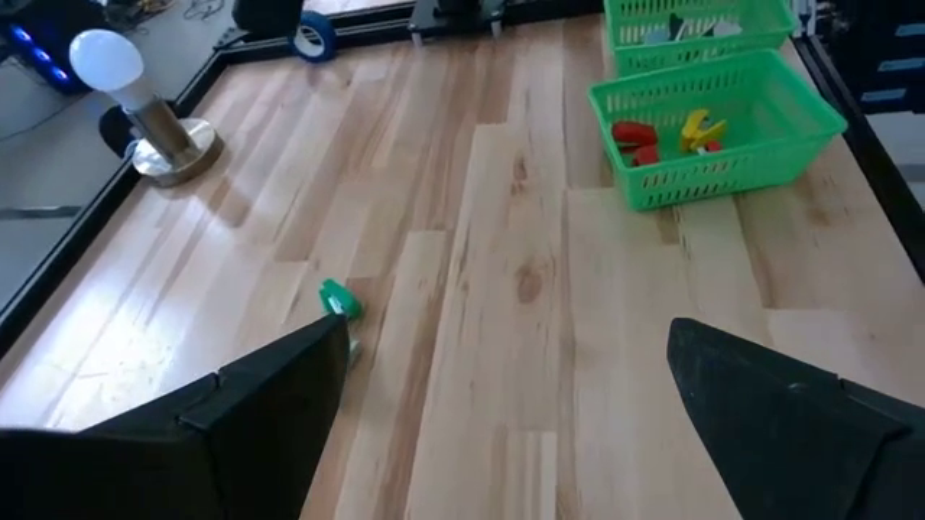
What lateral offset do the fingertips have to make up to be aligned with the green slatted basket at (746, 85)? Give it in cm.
right: 23.1

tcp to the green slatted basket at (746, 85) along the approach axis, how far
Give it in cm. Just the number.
33.4

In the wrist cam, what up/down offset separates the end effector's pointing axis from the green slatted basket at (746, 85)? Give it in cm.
up: 6.4

